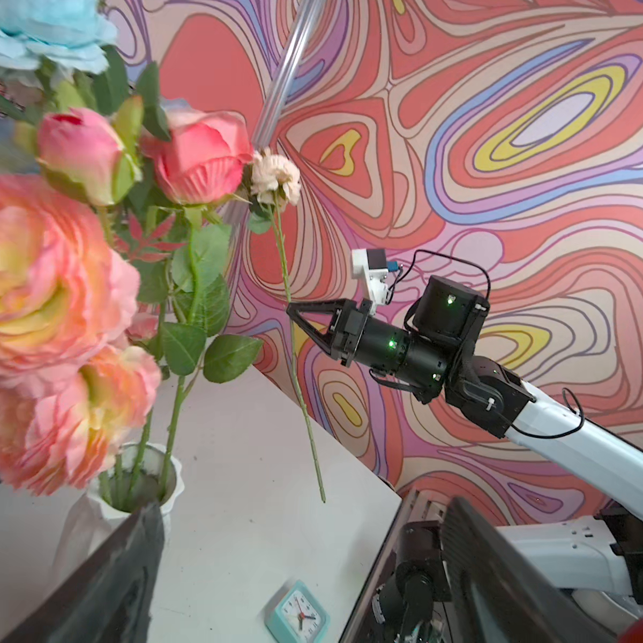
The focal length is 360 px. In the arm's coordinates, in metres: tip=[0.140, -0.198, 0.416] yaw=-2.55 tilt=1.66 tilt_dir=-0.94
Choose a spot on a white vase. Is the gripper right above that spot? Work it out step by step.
White vase: at (94, 518)
Going straight down, the gripper lands: below the picture
Error right in the picture ≈ -0.071 m
Error up in the picture ≈ 0.125 m
Picture right, in the arm's axes = (cos(yaw), sin(yaw)) = (cos(-2.55), sin(-2.55)) = (-0.830, -0.558)
Picture up, in the arm's axes = (-sin(yaw), cos(yaw)) = (0.558, -0.830)
Move = error right × picture right + error up × picture up = -0.071 × (-0.830, -0.558) + 0.125 × (0.558, -0.830) = (0.129, -0.064) m
Goal = tip + move = (0.140, -0.198) + (0.129, -0.064) = (0.269, -0.262) m
Length of the move = √(0.129² + (-0.064)²) = 0.144 m
Lined up (within 0.02 m)? 0.144 ≥ 0.02, so no
